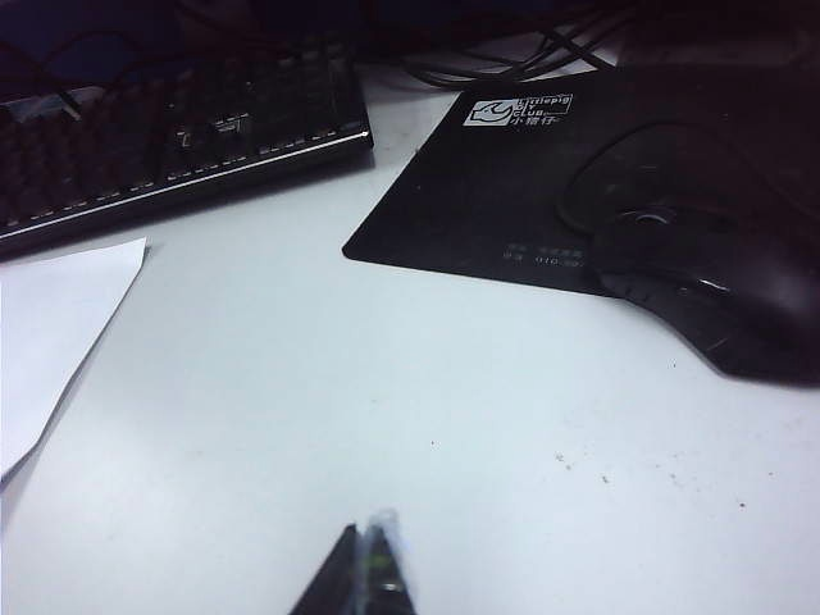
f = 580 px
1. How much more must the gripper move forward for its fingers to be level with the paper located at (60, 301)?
23.4 centimeters.
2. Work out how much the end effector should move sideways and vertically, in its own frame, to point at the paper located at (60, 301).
20.9 centimeters left, then 9.9 centimeters down.
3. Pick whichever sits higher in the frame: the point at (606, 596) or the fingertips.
The fingertips.
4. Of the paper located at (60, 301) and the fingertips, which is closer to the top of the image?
The paper located at (60, 301).
